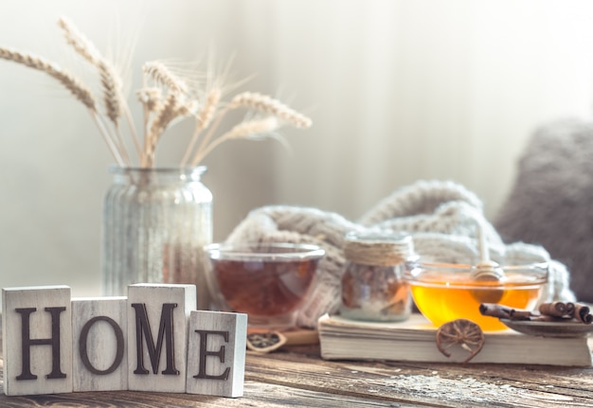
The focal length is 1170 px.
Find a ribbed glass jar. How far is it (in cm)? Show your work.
Location: (156, 229)
Endpoints: (147, 282), (166, 168)
Apparent size = sqrt((166 - 147)**2 + (282 - 168)**2) = 116 px
Real size ~ 10.5 cm
Depth = focal length * real size / apparent size = 1170 * 10.5 / 116 = 105.9 cm
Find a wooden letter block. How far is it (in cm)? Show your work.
Location: (158, 336)
Endpoints: (154, 390), (162, 284)
Apparent size = sqrt((162 - 154)**2 + (390 - 284)**2) = 106 px
Real size ~ 7.9 cm
Depth = focal length * real size / apparent size = 1170 * 7.9 / 106 = 87.2 cm
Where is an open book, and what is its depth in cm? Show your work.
Location: (425, 345)
Endpoints: (319, 336), (590, 353)
Apparent size = sqrt((590 - 319)**2 + (353 - 336)**2) = 272 px
Real size ~ 22.6 cm
Depth = focal length * real size / apparent size = 1170 * 22.6 / 272 = 97.2 cm
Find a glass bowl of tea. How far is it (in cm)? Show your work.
Location: (473, 290)
Endpoints: (412, 292), (545, 284)
Apparent size = sqrt((545 - 412)**2 + (292 - 284)**2) = 133 px
Real size ~ 11.1 cm
Depth = focal length * real size / apparent size = 1170 * 11.1 / 133 = 97.6 cm
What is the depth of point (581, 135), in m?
1.491
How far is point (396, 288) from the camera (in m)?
1.018
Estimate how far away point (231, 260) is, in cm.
103.1
